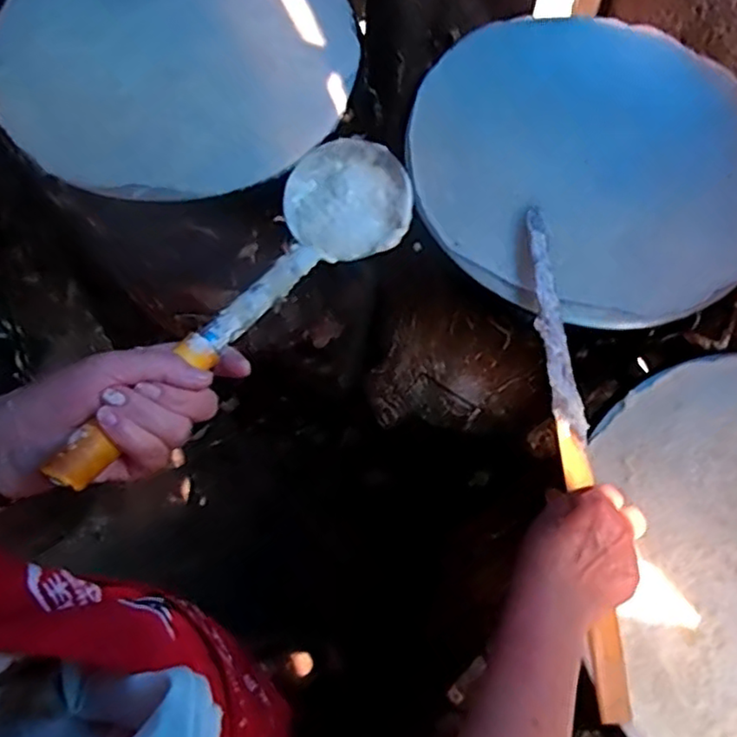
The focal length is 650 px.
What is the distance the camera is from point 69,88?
0.683 meters

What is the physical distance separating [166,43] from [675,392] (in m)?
0.615

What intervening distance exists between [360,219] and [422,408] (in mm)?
601

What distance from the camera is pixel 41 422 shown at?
1.177 ft

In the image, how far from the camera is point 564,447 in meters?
0.535

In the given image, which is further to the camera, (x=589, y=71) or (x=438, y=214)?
(x=589, y=71)

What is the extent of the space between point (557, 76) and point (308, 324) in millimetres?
516

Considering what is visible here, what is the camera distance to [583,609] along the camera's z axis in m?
0.461

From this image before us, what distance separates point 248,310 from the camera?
0.439m

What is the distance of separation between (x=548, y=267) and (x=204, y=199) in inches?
13.50

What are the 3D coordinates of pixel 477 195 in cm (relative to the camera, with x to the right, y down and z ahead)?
(11.0, -17.5, 66.4)

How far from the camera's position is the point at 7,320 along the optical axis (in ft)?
3.360

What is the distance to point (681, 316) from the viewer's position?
0.628m

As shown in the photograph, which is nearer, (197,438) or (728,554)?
(728,554)

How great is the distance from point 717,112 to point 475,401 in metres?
0.444

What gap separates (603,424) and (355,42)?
48.5cm

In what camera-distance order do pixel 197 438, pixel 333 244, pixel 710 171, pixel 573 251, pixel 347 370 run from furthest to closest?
1. pixel 197 438
2. pixel 347 370
3. pixel 710 171
4. pixel 573 251
5. pixel 333 244

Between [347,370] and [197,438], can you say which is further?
[197,438]

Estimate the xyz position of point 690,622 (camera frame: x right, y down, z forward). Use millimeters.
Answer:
(255, 201, 518)

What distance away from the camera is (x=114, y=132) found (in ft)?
2.194

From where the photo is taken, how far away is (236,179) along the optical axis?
25.40 inches

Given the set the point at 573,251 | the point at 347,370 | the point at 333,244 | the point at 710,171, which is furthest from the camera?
the point at 347,370

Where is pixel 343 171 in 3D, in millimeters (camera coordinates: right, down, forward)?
(-20, -162, 538)
